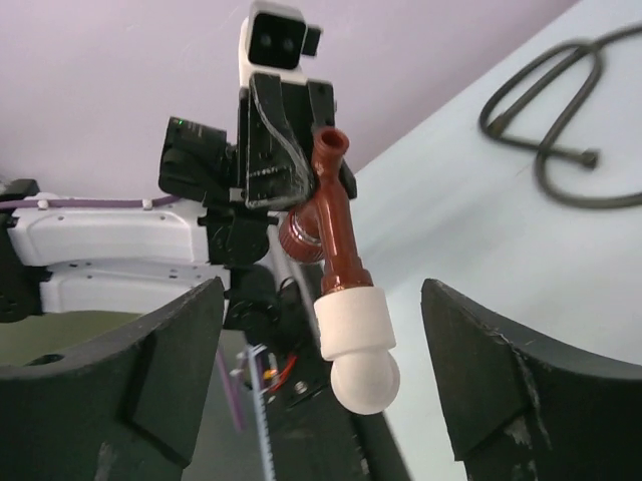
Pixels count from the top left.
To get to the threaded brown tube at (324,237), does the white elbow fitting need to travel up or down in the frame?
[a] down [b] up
b
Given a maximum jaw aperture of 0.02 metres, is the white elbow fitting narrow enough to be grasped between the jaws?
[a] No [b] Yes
a
